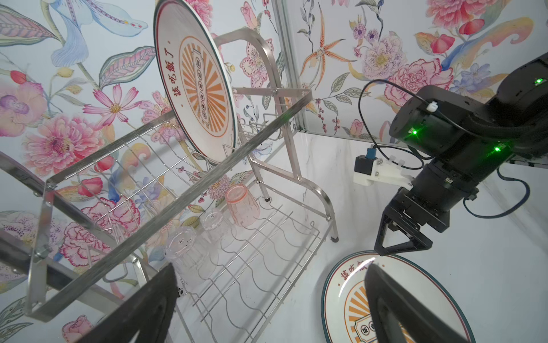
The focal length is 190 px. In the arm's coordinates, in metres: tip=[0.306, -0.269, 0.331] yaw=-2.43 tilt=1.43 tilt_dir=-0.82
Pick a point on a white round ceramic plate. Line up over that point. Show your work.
White round ceramic plate: pixel (347, 322)
Where the gripper would land: below the image
Offset right in the image ≈ 0.048 m
Offset up in the image ≈ 0.076 m
Image right, in the arm's axes = (cos(yaw), sin(yaw)) = (cos(-2.43), sin(-2.43)) = (-0.757, -0.653)
Image up, in the arm's axes = (-sin(yaw), cos(yaw)) = (0.653, -0.757)
Move = offset right × image right + offset up × image up = 0.048 × (-0.757, -0.653) + 0.076 × (0.653, -0.757) = (0.013, -0.089) m
Goal = tip + move = (0.306, -0.269) + (0.013, -0.089) = (0.319, -0.358) m
Distance to move = √(0.013² + (-0.089)²) = 0.090 m
Already lined up (within 0.02 m)? 0.090 ≥ 0.02, so no
